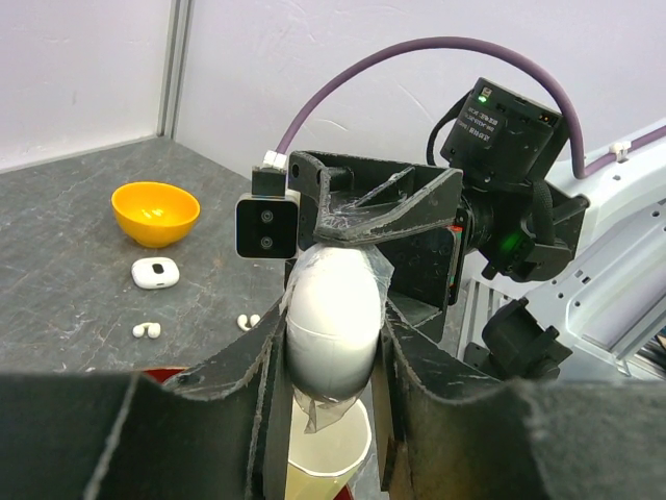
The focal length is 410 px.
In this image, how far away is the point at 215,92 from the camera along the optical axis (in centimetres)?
83.2

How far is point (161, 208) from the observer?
0.592 metres

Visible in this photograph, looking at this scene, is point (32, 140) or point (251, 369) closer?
point (251, 369)

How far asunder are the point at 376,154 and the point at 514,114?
1.773 feet

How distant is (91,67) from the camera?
67.5 centimetres

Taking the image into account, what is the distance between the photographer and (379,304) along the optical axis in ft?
0.396

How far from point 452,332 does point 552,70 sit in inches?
17.05

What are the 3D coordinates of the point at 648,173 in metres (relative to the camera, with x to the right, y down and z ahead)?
(0.244, -0.061, 0.318)

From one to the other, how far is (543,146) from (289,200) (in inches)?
6.34

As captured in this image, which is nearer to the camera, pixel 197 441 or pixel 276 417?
pixel 197 441

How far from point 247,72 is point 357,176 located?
68.5 cm

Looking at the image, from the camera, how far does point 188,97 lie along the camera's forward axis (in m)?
0.858

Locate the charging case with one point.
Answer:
(155, 274)

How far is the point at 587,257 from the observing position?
43.7 centimetres

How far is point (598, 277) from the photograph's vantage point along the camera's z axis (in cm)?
42.6

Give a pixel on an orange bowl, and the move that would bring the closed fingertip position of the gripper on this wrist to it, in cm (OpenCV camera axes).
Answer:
(157,211), offset (-26.1, -7.6, 43.9)

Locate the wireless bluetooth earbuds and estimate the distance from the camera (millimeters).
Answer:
[147, 329], 450 millimeters

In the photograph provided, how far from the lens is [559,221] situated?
29.1 cm

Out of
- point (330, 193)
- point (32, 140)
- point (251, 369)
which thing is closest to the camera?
point (251, 369)

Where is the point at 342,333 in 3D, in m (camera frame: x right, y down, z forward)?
(0.001, 0.022, 0.110)
